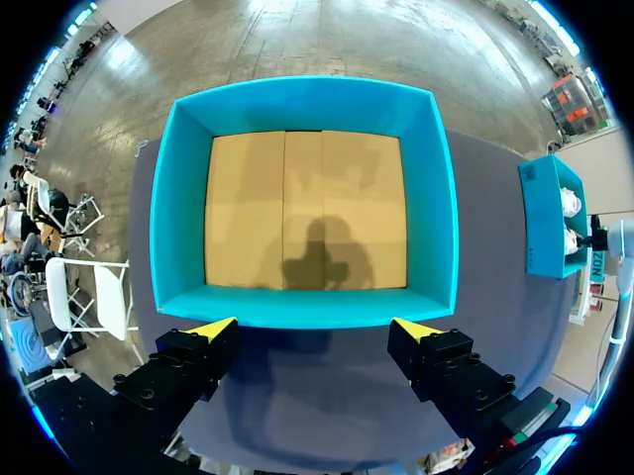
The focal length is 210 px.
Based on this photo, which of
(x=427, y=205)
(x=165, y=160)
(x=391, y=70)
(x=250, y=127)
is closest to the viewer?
(x=165, y=160)

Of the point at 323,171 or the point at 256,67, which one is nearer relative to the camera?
the point at 323,171

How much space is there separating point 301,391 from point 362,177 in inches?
16.63

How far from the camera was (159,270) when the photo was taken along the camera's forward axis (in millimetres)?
211

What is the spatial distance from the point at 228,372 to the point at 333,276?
0.295 meters

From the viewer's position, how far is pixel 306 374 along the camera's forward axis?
13.48 inches

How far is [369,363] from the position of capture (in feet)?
1.126

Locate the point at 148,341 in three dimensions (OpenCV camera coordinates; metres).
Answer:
(-0.403, 0.240, 0.340)

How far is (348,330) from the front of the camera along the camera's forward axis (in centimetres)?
34.3

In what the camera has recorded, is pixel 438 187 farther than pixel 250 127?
No

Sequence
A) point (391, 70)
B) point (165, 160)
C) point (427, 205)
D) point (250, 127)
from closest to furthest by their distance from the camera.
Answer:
point (165, 160)
point (427, 205)
point (250, 127)
point (391, 70)

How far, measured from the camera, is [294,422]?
34.2 cm

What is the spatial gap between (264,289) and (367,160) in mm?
282

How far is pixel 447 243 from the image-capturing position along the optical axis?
21.8 centimetres

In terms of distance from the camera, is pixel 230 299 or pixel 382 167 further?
pixel 382 167

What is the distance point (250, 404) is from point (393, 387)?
31.3cm

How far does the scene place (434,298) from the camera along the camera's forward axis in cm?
24.4

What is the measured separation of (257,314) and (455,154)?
0.469m

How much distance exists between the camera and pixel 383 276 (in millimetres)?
339

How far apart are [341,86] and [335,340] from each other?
1.312 ft

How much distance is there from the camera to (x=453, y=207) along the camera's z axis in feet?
0.670

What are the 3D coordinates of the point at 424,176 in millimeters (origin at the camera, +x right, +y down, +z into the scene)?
(159, -96, 266)

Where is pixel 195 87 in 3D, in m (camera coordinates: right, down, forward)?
(-0.919, -1.189, 1.076)
